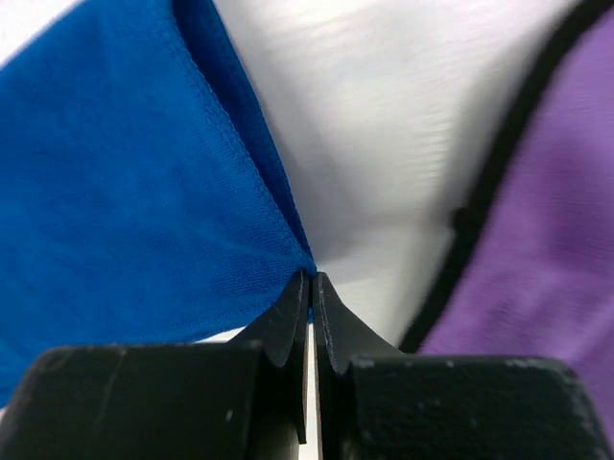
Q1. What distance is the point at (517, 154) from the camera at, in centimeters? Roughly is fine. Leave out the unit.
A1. 12

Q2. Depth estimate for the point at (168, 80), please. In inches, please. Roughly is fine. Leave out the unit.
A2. 5

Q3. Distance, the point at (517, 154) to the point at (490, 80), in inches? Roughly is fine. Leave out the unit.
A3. 1

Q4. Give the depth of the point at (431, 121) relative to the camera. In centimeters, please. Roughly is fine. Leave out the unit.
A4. 14

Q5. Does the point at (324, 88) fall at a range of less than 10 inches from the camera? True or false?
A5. true

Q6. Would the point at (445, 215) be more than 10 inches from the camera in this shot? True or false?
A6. false

